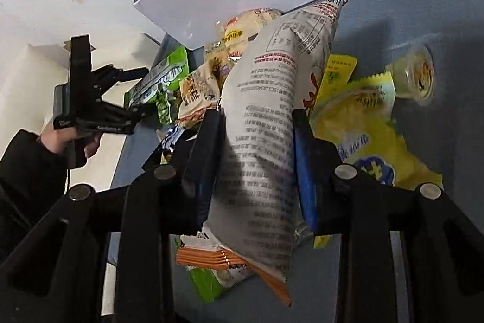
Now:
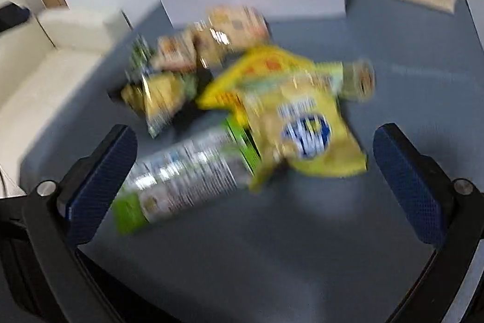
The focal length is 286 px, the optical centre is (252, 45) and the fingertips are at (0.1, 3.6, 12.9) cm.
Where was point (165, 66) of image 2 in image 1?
[189, 114]
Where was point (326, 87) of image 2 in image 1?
[377, 104]
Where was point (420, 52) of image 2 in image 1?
[474, 3]
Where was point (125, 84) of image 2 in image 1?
[159, 149]
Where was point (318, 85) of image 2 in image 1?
[367, 103]
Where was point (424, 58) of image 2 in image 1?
[481, 10]
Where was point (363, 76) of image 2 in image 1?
[419, 74]
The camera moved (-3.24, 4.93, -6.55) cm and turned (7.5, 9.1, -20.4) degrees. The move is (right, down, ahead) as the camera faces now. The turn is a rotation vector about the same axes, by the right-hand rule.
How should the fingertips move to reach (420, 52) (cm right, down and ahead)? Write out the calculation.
Match in image 1: (474, 3)
Lens distortion: too large to triangulate
Depth by eye ≈ 29.9 cm
Right of the camera ≈ 20.2 cm
Down from the camera ≈ 0.9 cm
From the fingertips = (right, down, depth) - fingertips = (20.2, 0.9, 29.9) - (0.1, 3.6, 12.9) = (20.1, -2.7, 17.0) cm
Is that point where the fingertips would close? no
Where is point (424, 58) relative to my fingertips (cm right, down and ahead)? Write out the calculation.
Match in image 1: (481, 10)
Lens distortion: too large to triangulate
Depth by eye ≈ 29.0 cm
Right of the camera ≈ 20.2 cm
Down from the camera ≈ 1.5 cm
From the fingertips = (right, down, depth) - fingertips = (20.2, 1.5, 29.0) - (0.1, 3.6, 12.9) = (20.1, -2.1, 16.1) cm
Is that point where the fingertips would close? no
